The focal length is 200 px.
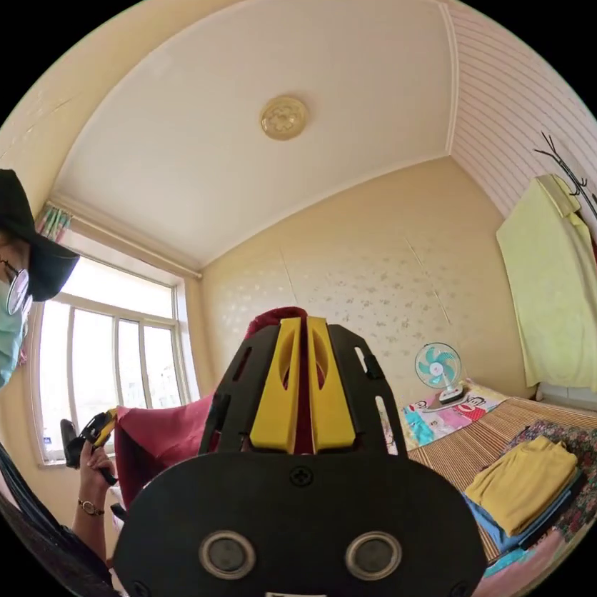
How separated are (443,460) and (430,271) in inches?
67.35

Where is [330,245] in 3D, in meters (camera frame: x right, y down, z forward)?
(0.361, -0.600, 2.193)

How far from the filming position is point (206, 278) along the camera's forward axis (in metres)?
2.641

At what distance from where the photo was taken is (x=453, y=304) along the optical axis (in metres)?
1.637

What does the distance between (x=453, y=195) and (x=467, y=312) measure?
1.401 meters

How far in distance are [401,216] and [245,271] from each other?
1962 mm

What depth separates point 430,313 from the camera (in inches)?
67.28

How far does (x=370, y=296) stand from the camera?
1.948 meters

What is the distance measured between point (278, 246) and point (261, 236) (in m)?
0.295

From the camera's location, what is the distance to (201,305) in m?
2.561

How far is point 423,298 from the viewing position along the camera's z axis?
5.794 feet

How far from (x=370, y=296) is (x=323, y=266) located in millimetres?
601

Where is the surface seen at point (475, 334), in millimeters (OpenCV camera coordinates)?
(1741, 301, 1471)

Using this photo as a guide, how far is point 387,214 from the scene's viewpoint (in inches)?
80.98

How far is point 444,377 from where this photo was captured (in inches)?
50.76

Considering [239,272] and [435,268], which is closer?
[435,268]

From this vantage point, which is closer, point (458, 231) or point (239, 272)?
point (458, 231)

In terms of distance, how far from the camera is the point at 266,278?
2.324 metres

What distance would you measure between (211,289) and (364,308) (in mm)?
1952

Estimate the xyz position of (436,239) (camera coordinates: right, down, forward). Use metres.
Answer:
(1.473, -0.670, 1.813)
